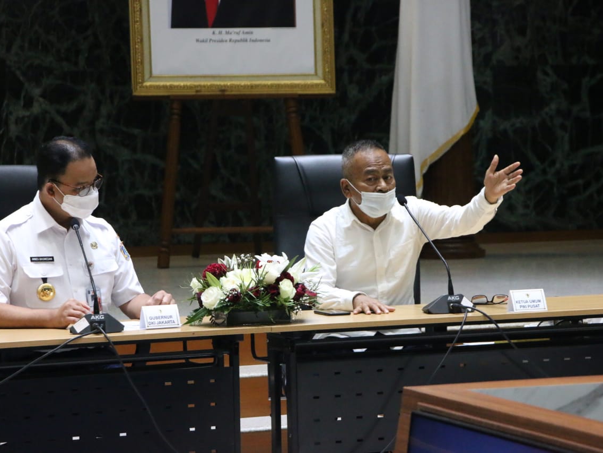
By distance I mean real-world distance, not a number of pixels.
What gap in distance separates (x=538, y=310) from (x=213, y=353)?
91cm

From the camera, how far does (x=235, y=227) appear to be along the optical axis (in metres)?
11.4

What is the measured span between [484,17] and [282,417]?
778 centimetres

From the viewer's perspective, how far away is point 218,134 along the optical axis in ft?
44.1

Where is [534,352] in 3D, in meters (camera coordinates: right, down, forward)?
(0.66, 0.36, 5.09)

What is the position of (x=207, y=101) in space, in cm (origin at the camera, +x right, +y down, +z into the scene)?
(-71, -93, 1339)

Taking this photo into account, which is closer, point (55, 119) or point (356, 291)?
point (356, 291)

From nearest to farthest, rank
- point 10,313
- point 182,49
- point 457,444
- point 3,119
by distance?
point 457,444 < point 10,313 < point 182,49 < point 3,119

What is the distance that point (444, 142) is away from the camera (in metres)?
11.3

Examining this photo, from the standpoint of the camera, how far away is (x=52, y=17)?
12.9m

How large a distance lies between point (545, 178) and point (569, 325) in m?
9.13

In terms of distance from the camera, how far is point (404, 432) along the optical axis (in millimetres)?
1872

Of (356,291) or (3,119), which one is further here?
(3,119)

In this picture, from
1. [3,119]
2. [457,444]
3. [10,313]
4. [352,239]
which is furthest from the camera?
[3,119]

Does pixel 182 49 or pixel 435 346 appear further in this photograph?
pixel 182 49

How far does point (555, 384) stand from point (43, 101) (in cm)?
1138

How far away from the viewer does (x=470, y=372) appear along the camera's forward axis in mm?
4998

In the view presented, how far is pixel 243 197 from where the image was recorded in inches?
537

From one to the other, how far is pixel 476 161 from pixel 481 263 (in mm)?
2873

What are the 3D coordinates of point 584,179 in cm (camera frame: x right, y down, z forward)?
(229, -38, 1447)

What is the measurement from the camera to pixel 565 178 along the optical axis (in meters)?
14.4

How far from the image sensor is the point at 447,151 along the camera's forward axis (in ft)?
37.9

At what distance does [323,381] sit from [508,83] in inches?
380
